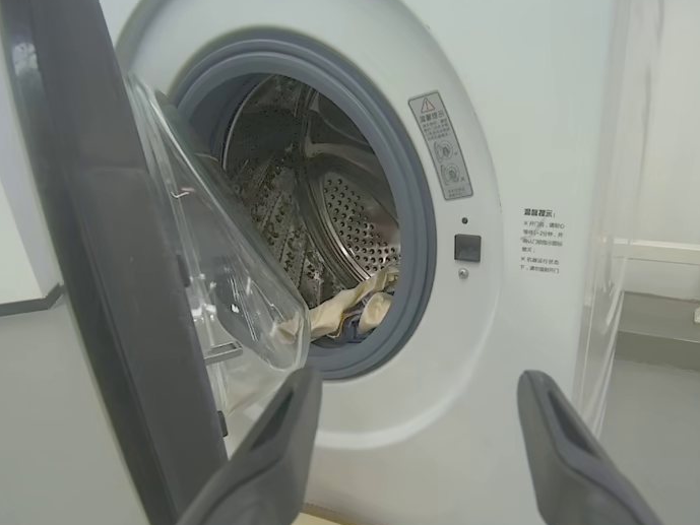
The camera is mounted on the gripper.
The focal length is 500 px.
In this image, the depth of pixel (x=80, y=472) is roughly 0.90 metres.
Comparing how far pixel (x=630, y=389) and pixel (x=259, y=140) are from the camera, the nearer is pixel (x=259, y=140).
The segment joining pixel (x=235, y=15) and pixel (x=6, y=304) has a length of 1.79 metres.
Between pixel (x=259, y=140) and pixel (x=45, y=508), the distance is 0.69 metres.
